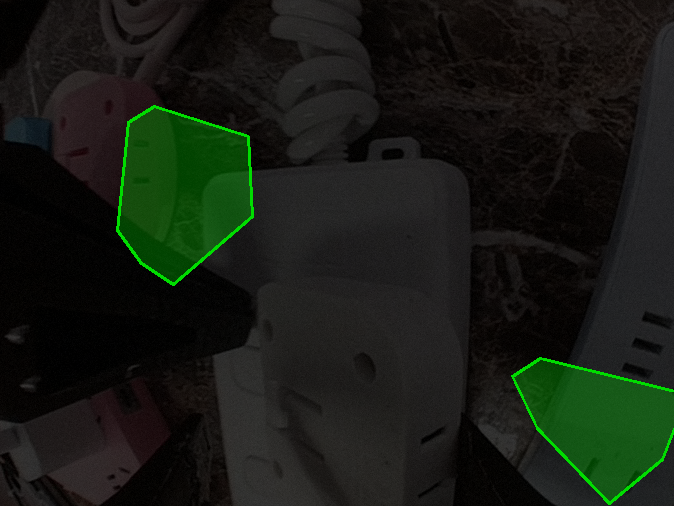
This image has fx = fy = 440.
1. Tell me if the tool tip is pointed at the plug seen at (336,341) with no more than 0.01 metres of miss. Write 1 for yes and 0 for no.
0
